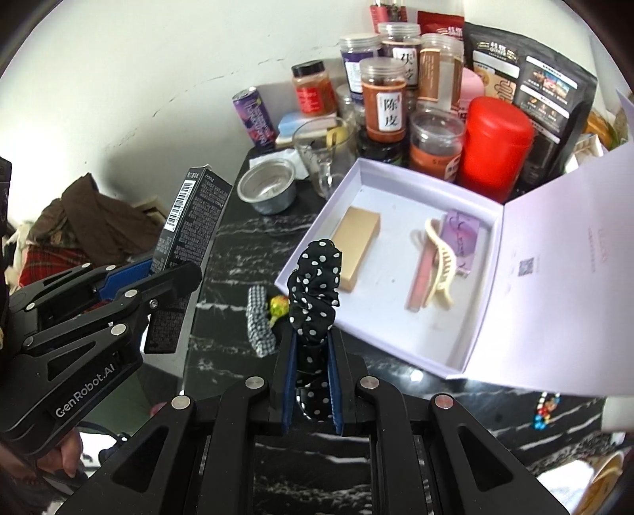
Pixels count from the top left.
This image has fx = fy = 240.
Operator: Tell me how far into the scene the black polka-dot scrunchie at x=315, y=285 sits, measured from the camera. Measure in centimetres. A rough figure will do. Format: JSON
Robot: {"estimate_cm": 12}
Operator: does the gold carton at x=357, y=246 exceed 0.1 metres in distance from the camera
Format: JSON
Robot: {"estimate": true}
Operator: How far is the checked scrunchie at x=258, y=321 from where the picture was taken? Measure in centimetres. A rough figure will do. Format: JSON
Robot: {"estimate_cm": 30}
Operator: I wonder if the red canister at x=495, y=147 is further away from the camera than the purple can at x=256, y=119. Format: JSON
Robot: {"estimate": false}
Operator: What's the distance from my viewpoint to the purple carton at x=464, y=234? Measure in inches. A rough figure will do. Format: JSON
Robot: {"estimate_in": 11}
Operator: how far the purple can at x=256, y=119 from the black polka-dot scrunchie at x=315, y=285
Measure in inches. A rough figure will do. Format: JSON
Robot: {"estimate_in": 18}
